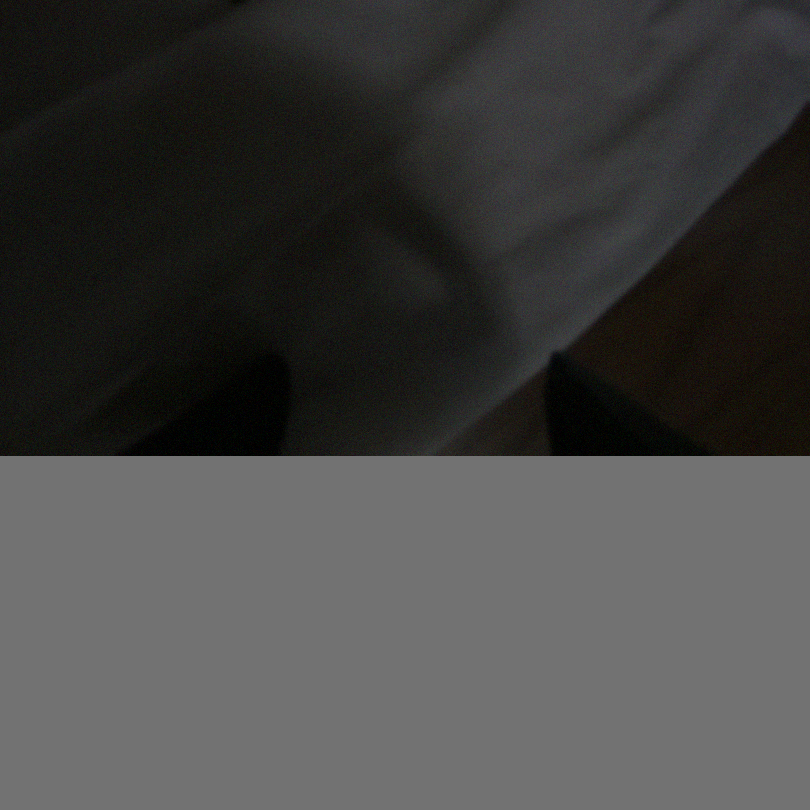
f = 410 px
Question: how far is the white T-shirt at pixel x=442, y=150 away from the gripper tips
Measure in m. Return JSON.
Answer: {"estimate_m": 0.057}

